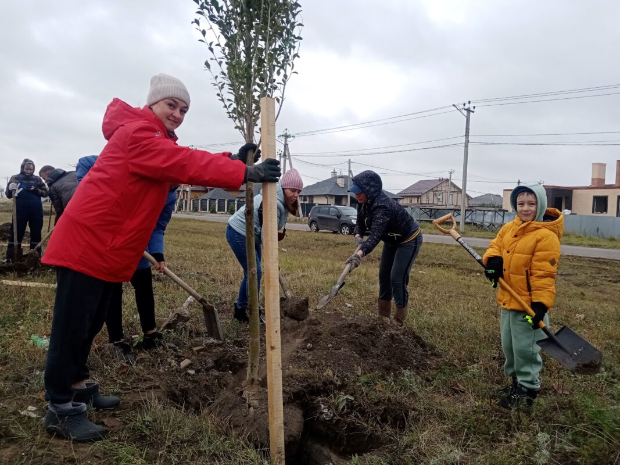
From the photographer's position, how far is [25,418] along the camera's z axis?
2.52 metres

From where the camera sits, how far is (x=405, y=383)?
3402mm

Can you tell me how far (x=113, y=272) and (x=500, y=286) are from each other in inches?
101

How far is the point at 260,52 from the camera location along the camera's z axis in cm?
281

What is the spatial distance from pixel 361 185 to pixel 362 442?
2445 millimetres

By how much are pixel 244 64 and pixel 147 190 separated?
1053 mm

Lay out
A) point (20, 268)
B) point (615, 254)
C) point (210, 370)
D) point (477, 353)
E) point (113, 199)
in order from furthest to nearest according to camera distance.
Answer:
point (615, 254)
point (20, 268)
point (477, 353)
point (210, 370)
point (113, 199)

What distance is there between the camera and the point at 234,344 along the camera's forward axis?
4.11 metres

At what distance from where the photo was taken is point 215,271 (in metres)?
7.73

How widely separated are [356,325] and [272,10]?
9.34 feet

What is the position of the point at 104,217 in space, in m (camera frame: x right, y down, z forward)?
(-1.07, -0.08, 2.26)

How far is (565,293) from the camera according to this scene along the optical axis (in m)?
7.36

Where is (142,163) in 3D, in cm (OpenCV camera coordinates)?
(-87, -36, 224)

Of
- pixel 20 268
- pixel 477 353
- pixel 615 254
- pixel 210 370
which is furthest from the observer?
pixel 615 254

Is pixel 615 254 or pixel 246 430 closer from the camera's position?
pixel 246 430

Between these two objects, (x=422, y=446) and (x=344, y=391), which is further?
(x=344, y=391)

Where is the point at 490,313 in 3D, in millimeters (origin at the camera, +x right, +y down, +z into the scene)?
(2280, 1015, 5473)

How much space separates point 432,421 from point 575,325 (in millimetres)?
3172

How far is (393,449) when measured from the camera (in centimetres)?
262

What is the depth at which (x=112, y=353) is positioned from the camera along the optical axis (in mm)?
3562

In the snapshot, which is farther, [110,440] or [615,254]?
[615,254]

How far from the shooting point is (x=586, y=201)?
33875 mm

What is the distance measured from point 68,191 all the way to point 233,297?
99.9 inches
